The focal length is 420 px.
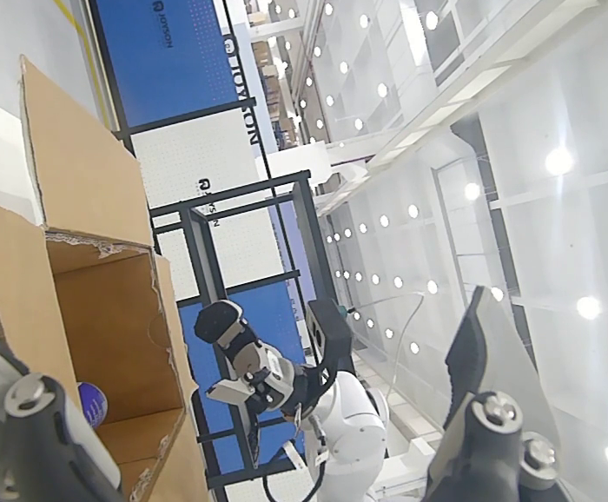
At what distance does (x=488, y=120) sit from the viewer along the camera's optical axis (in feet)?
19.008

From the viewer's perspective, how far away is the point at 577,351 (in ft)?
16.436

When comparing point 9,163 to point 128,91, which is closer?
point 9,163

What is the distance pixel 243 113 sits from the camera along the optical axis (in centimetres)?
342.1

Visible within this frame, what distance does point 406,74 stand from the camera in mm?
6340

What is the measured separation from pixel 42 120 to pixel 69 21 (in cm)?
337.3

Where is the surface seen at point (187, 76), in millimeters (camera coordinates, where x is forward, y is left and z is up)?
(3366, 946, 1413)

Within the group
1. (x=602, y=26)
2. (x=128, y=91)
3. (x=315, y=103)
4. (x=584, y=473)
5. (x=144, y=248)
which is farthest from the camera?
(x=315, y=103)

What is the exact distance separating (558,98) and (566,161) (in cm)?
69.3

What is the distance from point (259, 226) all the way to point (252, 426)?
229.5cm

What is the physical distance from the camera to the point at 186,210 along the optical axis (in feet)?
3.644

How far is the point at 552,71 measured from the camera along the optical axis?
4795mm

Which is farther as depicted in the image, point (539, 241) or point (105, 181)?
point (539, 241)

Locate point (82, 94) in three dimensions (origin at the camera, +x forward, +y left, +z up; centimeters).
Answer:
(281.5, 153.8, 109.8)

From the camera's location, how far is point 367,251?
7.945 metres

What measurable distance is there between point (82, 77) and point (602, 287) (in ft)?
17.452

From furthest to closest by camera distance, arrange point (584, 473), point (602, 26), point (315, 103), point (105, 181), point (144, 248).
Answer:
point (315, 103) > point (584, 473) > point (602, 26) > point (144, 248) > point (105, 181)

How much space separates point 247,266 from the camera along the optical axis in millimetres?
3418

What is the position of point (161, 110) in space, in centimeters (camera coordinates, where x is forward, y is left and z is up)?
(334.5, 115.1, 114.0)

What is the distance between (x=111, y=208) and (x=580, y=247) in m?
5.434

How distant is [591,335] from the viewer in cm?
481.0

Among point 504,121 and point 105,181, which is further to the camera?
point 504,121

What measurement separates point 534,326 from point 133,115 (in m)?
5.398
